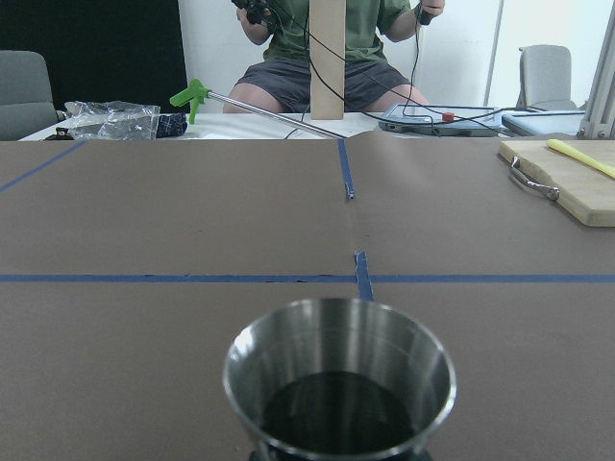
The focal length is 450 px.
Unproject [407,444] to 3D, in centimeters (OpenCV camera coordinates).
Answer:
(2.4, 5.1, 10.7)

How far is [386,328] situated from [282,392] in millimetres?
42

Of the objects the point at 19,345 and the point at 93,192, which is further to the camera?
the point at 93,192

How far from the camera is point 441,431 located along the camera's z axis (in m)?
0.22

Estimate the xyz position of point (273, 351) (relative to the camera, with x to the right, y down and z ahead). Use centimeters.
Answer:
(-1.1, 3.9, 14.8)

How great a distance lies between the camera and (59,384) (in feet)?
0.81

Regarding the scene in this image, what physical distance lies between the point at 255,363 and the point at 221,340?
0.466ft

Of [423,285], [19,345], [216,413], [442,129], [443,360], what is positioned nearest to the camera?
[443,360]

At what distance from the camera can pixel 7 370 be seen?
25.8 centimetres

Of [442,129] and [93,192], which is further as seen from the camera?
[442,129]

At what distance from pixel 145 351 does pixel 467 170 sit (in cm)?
43.6

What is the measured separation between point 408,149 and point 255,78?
3.120 feet

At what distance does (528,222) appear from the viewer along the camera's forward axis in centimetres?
42.0

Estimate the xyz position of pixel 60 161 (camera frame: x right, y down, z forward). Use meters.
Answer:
(-0.341, -0.098, 0.615)

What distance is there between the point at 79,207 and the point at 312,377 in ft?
1.33

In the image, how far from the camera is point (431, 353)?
134mm

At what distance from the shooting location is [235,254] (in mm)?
376

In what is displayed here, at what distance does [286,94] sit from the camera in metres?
1.46

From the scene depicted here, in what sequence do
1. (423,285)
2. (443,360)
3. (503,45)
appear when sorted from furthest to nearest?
(503,45) > (423,285) > (443,360)

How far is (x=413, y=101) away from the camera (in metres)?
1.42

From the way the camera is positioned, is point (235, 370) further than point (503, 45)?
No

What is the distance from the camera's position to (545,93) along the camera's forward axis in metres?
2.01

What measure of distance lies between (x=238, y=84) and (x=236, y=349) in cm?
142.0
